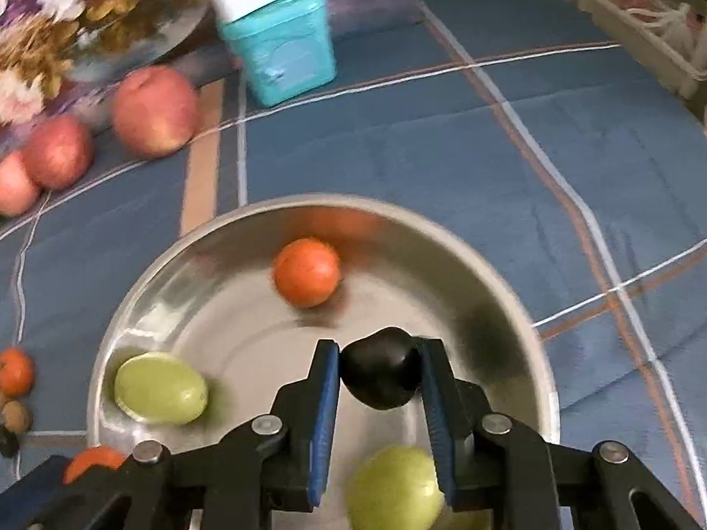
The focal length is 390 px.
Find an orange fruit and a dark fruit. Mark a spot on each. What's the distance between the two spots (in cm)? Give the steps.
Orange fruit: at (307, 268), depth ≈ 19.2 cm
Dark fruit: at (378, 366), depth ≈ 11.4 cm
Difference across the image ≈ 4.3 cm
Depth difference = 19.2 − 11.4 = 7.8 cm
Straight-line distance = √(difference across the image² + depth difference²) = √(4.3² + 7.8²) = 8.9 cm
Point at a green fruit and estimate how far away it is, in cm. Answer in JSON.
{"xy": [396, 502], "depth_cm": 13.1}
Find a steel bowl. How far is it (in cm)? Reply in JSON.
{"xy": [205, 303], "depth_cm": 21.4}
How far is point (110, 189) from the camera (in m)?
0.28
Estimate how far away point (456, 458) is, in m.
0.07
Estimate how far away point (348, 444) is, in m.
0.17
